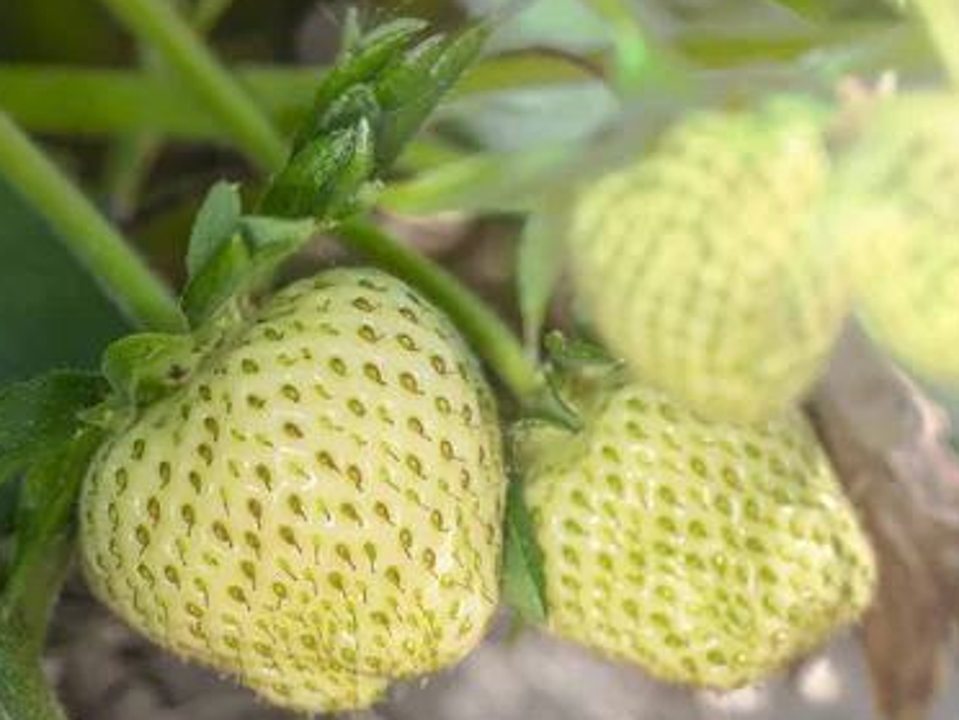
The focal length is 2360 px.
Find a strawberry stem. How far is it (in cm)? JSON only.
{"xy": [452, 305], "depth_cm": 16.7}
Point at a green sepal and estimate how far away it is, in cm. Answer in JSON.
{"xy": [45, 530], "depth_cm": 15.8}
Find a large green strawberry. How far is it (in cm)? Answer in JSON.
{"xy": [308, 496], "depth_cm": 15.0}
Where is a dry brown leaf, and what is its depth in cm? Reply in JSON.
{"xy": [911, 530], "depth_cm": 18.9}
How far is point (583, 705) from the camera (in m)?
0.220
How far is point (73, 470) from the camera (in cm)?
15.7
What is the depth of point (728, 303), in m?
0.165
